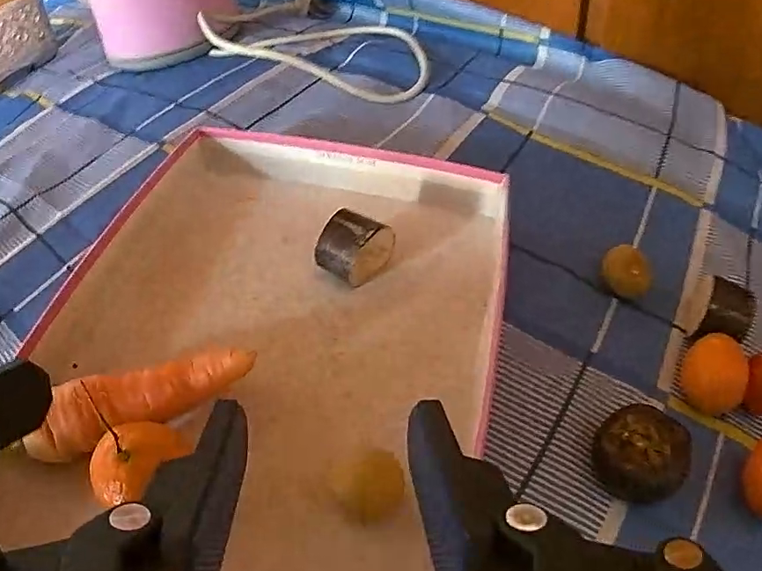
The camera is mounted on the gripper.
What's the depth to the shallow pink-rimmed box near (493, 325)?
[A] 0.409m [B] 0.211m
B
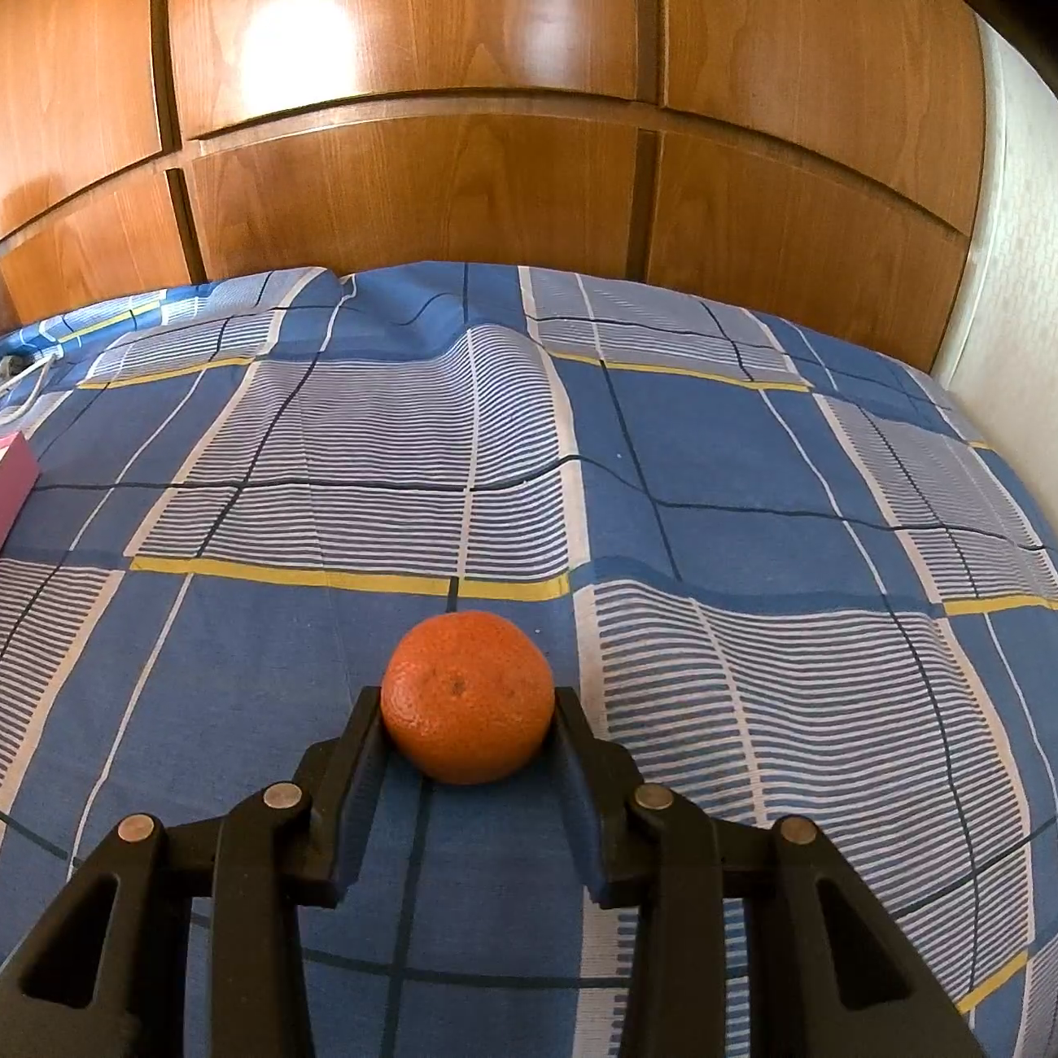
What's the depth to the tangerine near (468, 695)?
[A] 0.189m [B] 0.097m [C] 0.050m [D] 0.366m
B
